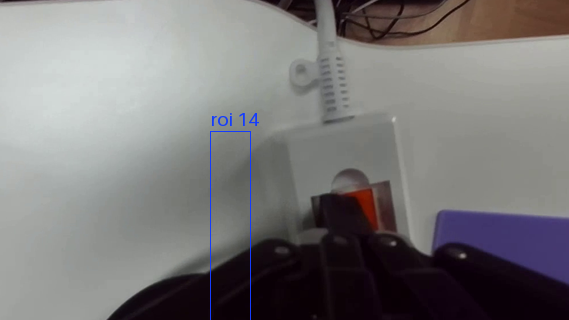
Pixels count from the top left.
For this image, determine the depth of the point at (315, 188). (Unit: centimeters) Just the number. 17.5
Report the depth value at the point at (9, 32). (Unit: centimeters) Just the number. 18.3
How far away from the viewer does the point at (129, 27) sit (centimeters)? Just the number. 19.0
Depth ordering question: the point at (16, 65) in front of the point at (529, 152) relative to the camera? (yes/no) Yes.
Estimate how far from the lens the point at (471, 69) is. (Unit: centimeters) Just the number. 21.4
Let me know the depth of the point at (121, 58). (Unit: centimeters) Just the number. 19.1
